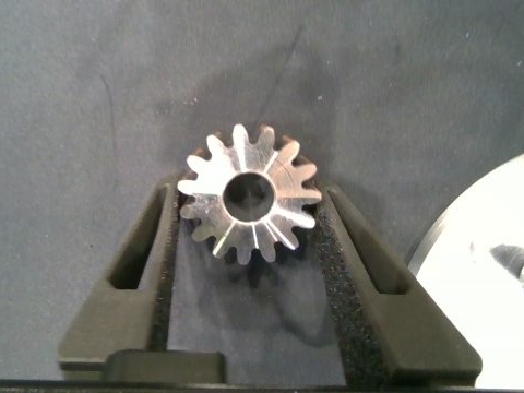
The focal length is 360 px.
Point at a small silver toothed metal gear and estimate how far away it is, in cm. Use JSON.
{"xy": [249, 191], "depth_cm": 12.3}
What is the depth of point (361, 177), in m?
0.12
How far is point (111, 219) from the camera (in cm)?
13.6
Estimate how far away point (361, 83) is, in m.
0.12
